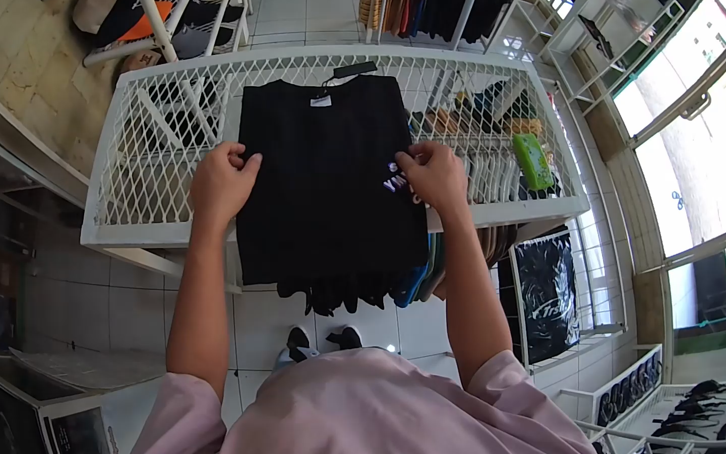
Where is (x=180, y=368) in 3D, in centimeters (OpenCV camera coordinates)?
(-23.0, 18.9, 31.9)

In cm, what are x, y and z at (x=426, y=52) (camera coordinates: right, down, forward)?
(23.7, -62.0, 97.4)

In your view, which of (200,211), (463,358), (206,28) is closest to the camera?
(200,211)

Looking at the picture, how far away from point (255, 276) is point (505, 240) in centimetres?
62.2

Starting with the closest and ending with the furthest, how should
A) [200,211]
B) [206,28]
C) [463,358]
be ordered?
[200,211], [463,358], [206,28]

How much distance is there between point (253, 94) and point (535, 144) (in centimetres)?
51.9

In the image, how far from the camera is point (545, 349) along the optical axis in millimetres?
841

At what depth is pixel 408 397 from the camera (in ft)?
1.055

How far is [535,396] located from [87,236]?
69.7 centimetres

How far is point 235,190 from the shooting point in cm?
37.3

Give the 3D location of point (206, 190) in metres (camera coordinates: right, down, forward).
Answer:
(-0.195, -0.044, 0.353)

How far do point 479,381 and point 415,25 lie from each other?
2.044 metres

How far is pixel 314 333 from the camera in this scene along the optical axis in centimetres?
137.9

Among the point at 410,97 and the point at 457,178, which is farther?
the point at 410,97

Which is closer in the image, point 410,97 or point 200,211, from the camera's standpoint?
point 200,211

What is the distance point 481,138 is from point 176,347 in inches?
36.26

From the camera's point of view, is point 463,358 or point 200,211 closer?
point 200,211

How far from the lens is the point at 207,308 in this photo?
1.128 ft

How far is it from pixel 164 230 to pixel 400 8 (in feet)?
6.005

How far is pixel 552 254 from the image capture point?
92.5 cm

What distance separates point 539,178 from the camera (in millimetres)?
478

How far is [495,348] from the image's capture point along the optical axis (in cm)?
36.8

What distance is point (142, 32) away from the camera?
49.6 cm
